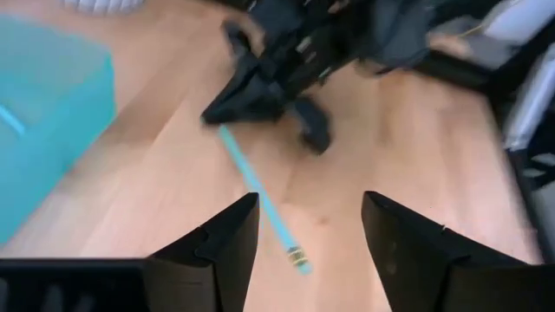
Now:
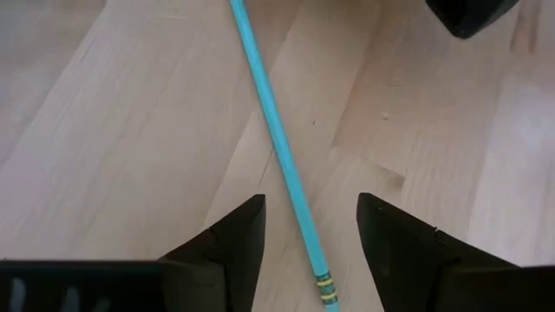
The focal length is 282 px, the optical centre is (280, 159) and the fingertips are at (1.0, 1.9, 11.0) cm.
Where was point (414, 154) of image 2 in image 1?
[332, 205]
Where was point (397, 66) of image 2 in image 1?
[315, 161]
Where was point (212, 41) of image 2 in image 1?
[211, 156]
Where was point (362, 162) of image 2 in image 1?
[302, 211]
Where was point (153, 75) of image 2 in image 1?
[179, 173]
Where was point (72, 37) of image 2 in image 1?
[137, 158]
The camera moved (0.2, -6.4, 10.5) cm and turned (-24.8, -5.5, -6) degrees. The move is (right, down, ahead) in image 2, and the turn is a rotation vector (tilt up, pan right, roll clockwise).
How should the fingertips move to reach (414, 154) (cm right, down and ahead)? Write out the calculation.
Match in image 1: (332, 205)
Lens distortion: small
Without the rotation = (332, 205) rotated by (24.8, 5.5, 6) degrees = (364, 87)
Shift in y = 87 - 154 = -67 px
Pixels from centre = 87 - 159 = -72 px
Depth = (focal length × move down - pixels from centre × move ahead) / shift = (282 × (-6.4) - (-72) × 10.5) / (-67) = (-1804.8 - (-756)) / (-67) = -1048.8 / (-67) = 15.7 cm
Right of the camera ≈ 7.6 cm
Down from the camera ≈ -0.2 cm
Offset = (right, down, depth) - fingertips = (7.6, -0.2, 15.7) - (1.0, 1.9, 11.0) = (6.6, -2.1, 4.7) cm
Between the fingers? no
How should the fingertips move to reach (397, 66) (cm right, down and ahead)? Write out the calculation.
Match in image 1: (315, 161)
Lens distortion: small
Without the rotation = (315, 161) rotated by (24.8, 5.5, 6) degrees = (355, 36)
Shift in x = 355 - 397 = -42 px
Pixels from centre = 355 - 280 = 75 px
Depth = (focal length × move right - pixels from centre × move ahead) / shift = (282 × 0.2 - 75 × 10.5) / (-42) = (56.4 - 787.5) / (-42) = -731.1 / (-42) = 17.4 cm
Right of the camera = (x - centre x) × depth / focal length = (397 - 280) × 17.4 / 282 = 7.2 cm
Down from the camera = (y - centre y) × depth / focal length = (66 - 159) × 17.4 / 282 = -5.7 cm
Offset = (right, down, depth) - fingertips = (7.2, -5.7, 17.4) - (1.0, 1.9, 11.0) = (6.2, -7.6, 6.4) cm
Between the fingers? no
